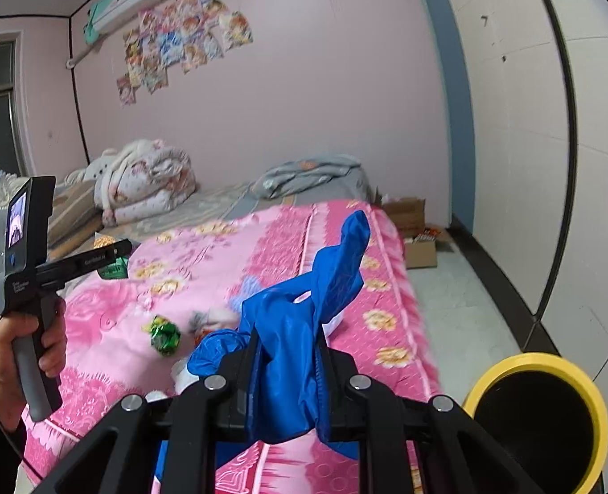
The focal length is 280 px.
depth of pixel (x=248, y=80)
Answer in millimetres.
I'd say 1539 mm.
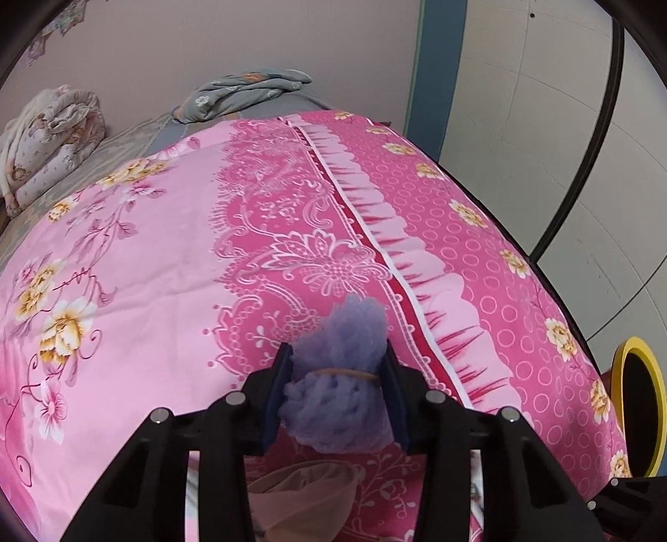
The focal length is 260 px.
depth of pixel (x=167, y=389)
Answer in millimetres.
I'd say 125 mm.
